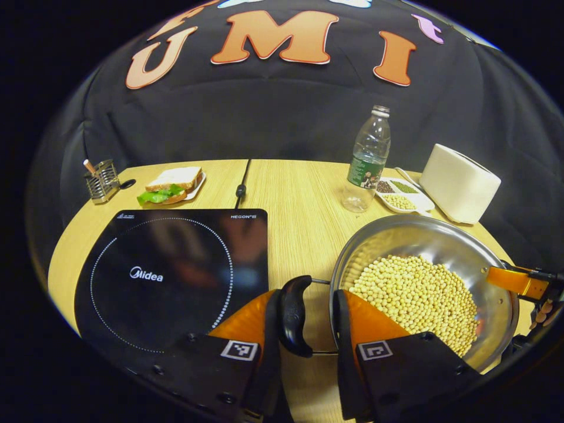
- Which one is deeper in the image, the cooktop at pixel x=165, y=276 or the pot at pixel x=423, y=282?
- the pot
- Tell me the distance between the camera and point x=403, y=109. [mm]
- 481 millimetres
- how far away is point x=335, y=188 from the camera in this shot
[mm]
- 401 millimetres
- Tell me which of point x=257, y=224 and point x=247, y=101 sits nearer to the lens.
- point x=257, y=224
